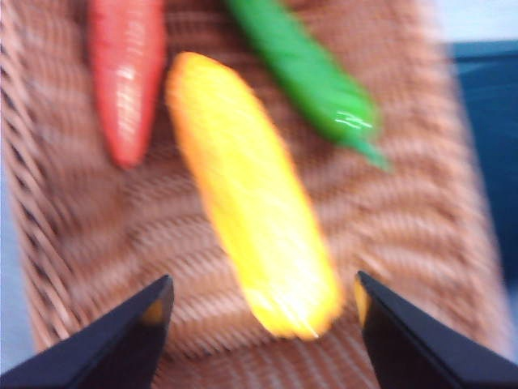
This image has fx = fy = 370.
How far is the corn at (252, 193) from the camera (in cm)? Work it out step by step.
Actual size ≈ 4.7 cm
Endpoints: (208, 213), (295, 174)
Size in pixels = √((295 − 208)² + (213 − 174)²) = 95 px
Depth = focal length × actual size / size in pixels = 370 × 4.7 / 95 = 18.3 cm
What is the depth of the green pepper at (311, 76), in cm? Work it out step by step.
Actual size ≈ 3.1 cm
Endpoints: (290, 97), (332, 58)
Size in pixels = √((332 − 290)² + (97 − 58)²) = 57 px
Depth = focal length × actual size / size in pixels = 370 × 3.1 / 57 = 20.1 cm
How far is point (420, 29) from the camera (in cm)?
19.2
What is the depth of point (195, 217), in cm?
21.1
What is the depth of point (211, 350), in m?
0.207
